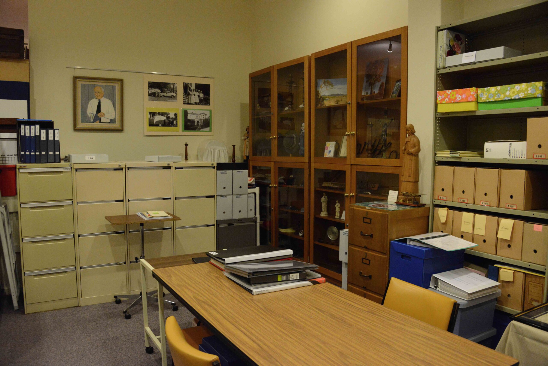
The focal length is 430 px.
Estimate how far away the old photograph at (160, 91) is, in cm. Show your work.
Edge pixels: (147, 91), (177, 92)
Actual size ≈ 34.2 cm
Size in the image = √((177 - 147)² + (92 - 91)²) = 30 px
Depth = focal length · actual size / size in the image = 430 · 34.2 / 30 = 490.2 cm
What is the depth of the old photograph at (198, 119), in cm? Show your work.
Edge pixels: (182, 119), (211, 119)
Actual size ≈ 36.0 cm
Size in the image = 211 - 182 = 29 px
Depth = focal length · actual size / size in the image = 430 · 36.0 / 29 = 533.8 cm
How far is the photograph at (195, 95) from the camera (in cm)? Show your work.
Edge pixels: (183, 93), (210, 93)
Actual size ≈ 31.7 cm
Size in the image = 210 - 183 = 27 px
Depth = focal length · actual size / size in the image = 430 · 31.7 / 27 = 504.9 cm
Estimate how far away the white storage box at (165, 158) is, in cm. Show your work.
Edge pixels: (144, 158), (181, 158)
Actual size ≈ 39.2 cm
Size in the image = 181 - 144 = 37 px
Depth = focal length · actual size / size in the image = 430 · 39.2 / 37 = 455.6 cm
